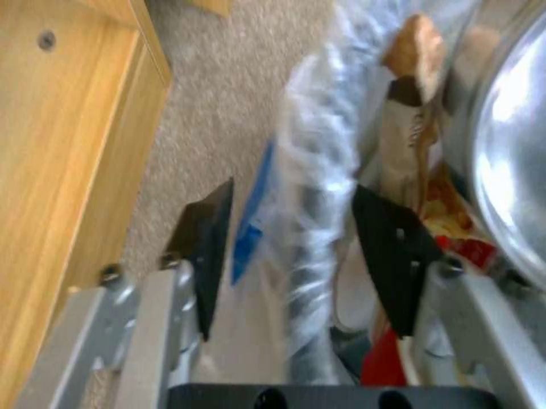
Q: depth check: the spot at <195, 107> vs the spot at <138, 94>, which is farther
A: As for the spot at <195, 107> and the spot at <138, 94>, the farther away is the spot at <195, 107>.
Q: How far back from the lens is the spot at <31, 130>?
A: Seen from the camera, the spot at <31, 130> lies at a depth of 23.2 cm.
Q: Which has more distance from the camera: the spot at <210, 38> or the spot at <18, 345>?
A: Seen from the camera, of the spot at <18, 345> and the spot at <210, 38> the further one is the spot at <210, 38>.
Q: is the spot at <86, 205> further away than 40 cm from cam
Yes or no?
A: no
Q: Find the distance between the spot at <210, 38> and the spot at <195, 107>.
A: As the crow flies, the spot at <210, 38> to the spot at <195, 107> is 7.3 cm.
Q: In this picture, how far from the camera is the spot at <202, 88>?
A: The estimated depth of the spot at <202, 88> from the camera is 34.7 cm.
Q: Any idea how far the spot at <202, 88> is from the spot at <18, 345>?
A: Taking depth into account, the spot at <202, 88> and the spot at <18, 345> are 25.9 cm apart.
